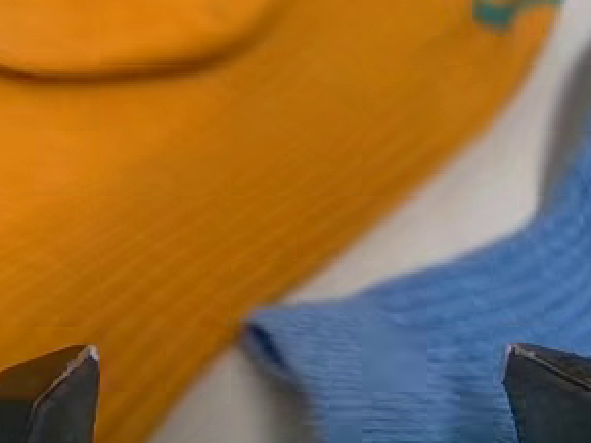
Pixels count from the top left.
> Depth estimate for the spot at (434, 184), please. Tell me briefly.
The estimated depth of the spot at (434, 184) from the camera is 5.6 in.
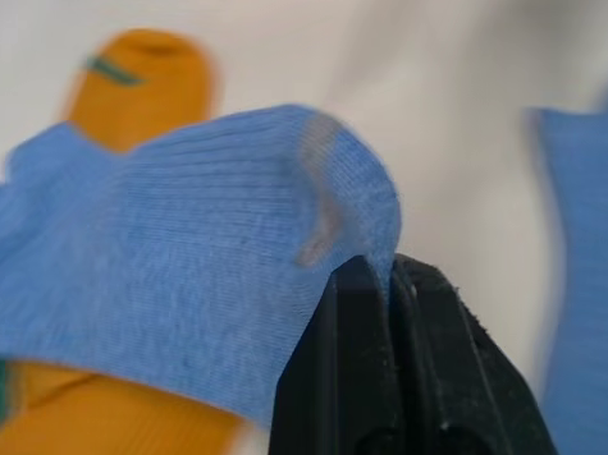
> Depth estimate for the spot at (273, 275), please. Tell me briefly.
The estimated depth of the spot at (273, 275) from the camera is 5.7 in.
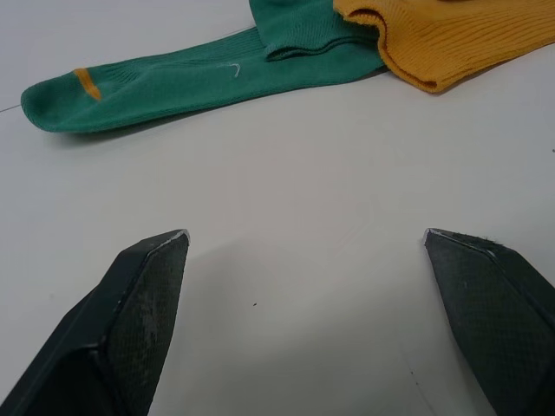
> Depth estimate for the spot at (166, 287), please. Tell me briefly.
The estimated depth of the spot at (166, 287) from the camera is 3.2 in.
